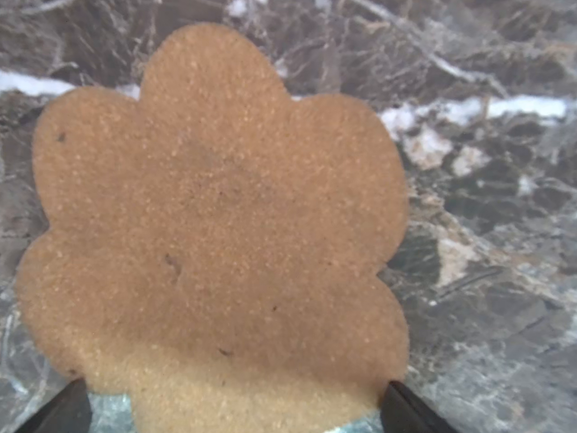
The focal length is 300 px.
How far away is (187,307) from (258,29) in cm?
7.9

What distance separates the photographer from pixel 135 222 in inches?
3.24

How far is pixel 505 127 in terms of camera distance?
106mm

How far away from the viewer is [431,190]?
0.341ft

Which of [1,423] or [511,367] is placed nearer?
[1,423]

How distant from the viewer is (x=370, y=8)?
9.3cm

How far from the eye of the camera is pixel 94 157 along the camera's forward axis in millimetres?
79

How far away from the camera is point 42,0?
73 millimetres

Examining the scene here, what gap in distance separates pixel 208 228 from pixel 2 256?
0.065m

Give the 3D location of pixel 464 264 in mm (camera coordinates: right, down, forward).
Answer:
(55, 15, 110)

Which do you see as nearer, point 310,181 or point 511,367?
point 310,181

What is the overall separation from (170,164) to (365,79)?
6.1 centimetres

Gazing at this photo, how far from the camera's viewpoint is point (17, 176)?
0.077 metres

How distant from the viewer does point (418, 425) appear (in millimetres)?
82

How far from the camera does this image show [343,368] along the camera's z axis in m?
0.103

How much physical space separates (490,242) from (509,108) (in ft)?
0.126

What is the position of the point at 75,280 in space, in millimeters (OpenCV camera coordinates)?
(-65, 18, 82)

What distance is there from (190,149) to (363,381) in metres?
0.089

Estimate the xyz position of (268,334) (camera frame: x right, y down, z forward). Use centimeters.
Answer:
(-0.7, 3.5, 9.5)

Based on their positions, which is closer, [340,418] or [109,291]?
[109,291]

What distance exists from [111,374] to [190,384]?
0.026 metres
